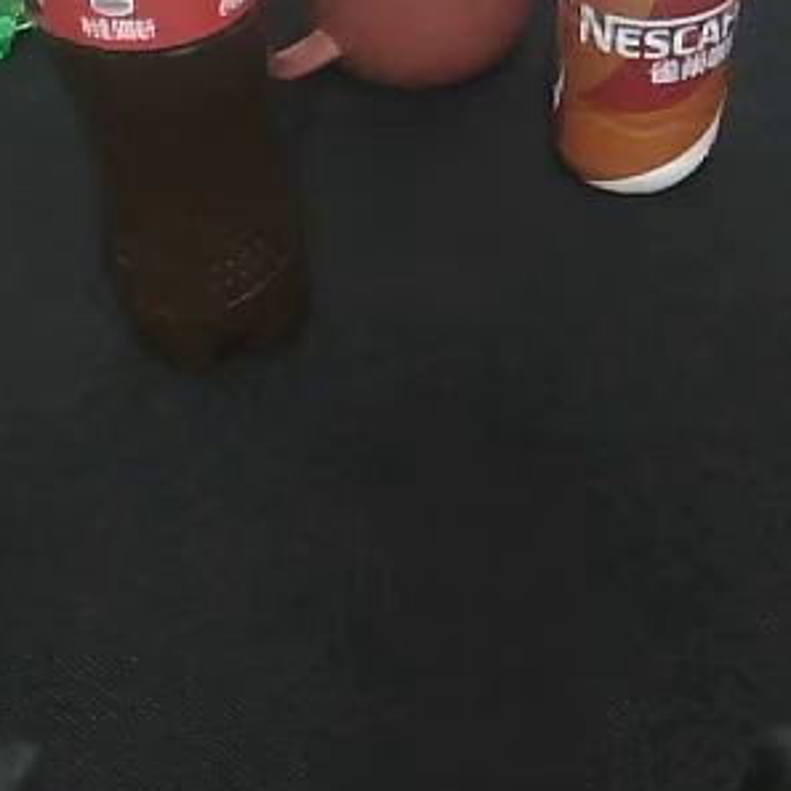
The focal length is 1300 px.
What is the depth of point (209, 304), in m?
0.367
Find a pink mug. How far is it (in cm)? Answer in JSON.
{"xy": [406, 27], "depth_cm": 43.9}
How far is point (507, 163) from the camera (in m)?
0.429
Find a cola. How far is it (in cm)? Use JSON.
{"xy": [158, 51], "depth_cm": 30.5}
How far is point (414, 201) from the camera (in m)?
0.421
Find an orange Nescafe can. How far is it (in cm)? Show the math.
Pixel: (643, 38)
Edge pixels: (557, 83), (725, 83)
Apparent size = 725 - 557 = 168 px
Physical size ≈ 5.1 cm
Depth = focal length * physical size / apparent size = 1300 * 5.1 / 168 = 39.5 cm
